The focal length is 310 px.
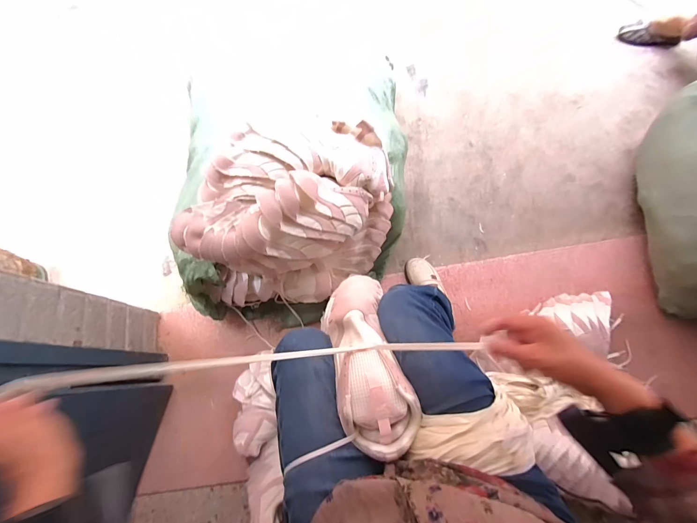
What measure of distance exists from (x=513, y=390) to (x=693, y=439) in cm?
41.8

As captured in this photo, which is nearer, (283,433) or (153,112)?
(283,433)

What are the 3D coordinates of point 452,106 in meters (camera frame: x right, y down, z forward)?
(0.433, -0.644, 1.284)

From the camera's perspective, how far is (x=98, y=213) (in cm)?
138.7

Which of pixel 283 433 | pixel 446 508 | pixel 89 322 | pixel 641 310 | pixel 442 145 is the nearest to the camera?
pixel 446 508

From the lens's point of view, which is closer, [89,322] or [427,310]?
[427,310]

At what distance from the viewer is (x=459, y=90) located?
1.322 m

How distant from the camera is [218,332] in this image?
955mm

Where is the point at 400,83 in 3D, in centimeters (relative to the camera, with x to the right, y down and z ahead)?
(22.7, -78.1, 136.0)

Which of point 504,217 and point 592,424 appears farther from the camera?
point 504,217

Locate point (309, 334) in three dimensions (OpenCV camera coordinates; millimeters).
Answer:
(-66, 124, 525)

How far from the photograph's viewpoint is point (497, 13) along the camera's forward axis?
5.454 ft

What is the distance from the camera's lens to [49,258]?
46.70 inches

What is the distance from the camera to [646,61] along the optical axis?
4.345 feet

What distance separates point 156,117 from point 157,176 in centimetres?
29.0

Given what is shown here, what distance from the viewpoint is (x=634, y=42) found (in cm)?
133.6

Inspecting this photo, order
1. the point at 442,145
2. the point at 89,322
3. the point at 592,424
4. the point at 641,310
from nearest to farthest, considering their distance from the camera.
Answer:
the point at 592,424 → the point at 89,322 → the point at 641,310 → the point at 442,145

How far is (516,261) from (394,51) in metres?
1.149

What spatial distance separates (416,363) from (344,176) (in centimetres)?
42.1

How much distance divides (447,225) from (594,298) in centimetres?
45.1

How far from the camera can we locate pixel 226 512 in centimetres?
79.4

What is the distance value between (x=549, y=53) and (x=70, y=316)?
81.49 inches

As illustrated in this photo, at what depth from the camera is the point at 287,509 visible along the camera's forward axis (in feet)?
1.384
